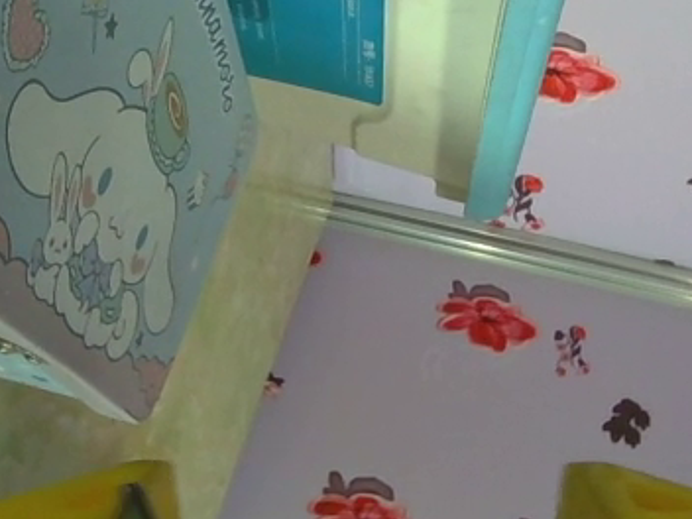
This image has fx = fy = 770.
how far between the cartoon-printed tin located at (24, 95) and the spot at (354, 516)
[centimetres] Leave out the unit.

72.3

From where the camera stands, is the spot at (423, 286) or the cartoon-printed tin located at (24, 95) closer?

cartoon-printed tin located at (24, 95)

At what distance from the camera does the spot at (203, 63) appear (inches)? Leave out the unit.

9.6

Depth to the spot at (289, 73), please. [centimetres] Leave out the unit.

35.7

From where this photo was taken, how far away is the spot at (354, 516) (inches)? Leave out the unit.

32.0

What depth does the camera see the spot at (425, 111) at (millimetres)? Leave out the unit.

344

